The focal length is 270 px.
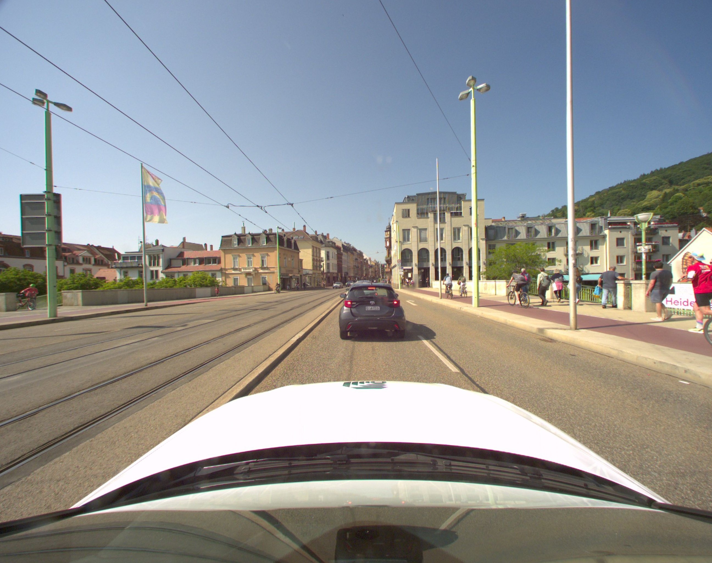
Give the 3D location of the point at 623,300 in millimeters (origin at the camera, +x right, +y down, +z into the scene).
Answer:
(10044, 768, 10212)

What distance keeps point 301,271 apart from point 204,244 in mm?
37140

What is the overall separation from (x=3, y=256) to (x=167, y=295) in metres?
63.1

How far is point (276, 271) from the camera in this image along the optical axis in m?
48.3

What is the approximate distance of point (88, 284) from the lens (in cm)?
4144

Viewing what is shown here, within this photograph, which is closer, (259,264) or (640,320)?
(640,320)

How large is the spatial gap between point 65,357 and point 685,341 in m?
12.8

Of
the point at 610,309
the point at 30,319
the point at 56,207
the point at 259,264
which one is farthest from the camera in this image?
the point at 259,264

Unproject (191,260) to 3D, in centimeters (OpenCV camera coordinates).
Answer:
(-3285, -365, 5159)

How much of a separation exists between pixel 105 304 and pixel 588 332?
93.3ft

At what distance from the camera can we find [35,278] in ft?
142

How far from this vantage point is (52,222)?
519 inches

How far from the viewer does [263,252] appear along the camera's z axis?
160 ft

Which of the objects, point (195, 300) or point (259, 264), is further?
point (259, 264)

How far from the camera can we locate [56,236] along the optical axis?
43.8 ft

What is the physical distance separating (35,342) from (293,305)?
35.4ft

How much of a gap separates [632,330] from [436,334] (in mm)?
4618

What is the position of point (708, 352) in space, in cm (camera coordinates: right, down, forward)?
(598, 123, 458)

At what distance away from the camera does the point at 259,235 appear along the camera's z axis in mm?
49378

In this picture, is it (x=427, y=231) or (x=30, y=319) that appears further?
(x=427, y=231)

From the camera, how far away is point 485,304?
539 inches

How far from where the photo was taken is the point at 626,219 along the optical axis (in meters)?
43.2

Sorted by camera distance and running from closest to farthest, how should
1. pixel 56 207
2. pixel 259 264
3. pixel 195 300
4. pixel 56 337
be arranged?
pixel 56 337 → pixel 56 207 → pixel 195 300 → pixel 259 264
